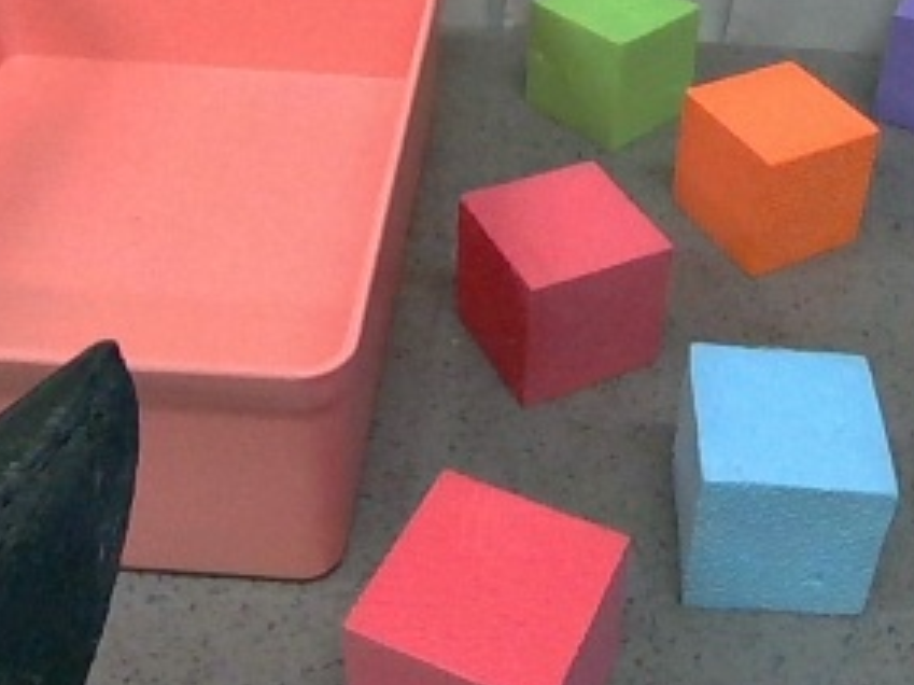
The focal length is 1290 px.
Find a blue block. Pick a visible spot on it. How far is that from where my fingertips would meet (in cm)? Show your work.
Where the fingertips would meet: at (660, 429), depth ≈ 10.2 cm
Blue block: at (783, 460), depth ≈ 38.9 cm
Ahead = object depth - fingertip depth = 38.9 - 10.2 = 28.7 cm
Right of the fingertips ≈ 6.2 cm
Down from the fingertips ≈ 7.0 cm
Total distance = √(ahead² + right² + down²) = √(28.7² + 6.2² + 7.0²) = 30.2 cm
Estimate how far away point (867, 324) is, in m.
0.537
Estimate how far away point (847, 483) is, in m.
0.383
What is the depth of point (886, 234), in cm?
59.1
